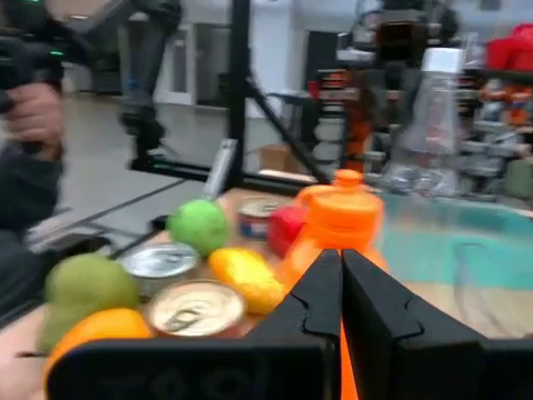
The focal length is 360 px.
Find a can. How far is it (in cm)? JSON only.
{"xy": [195, 310], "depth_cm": 33.0}
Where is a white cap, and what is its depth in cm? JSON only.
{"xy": [442, 60], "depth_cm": 32.0}
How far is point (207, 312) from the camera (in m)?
0.33
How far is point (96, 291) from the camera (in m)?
0.32
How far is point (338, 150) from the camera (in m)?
2.76
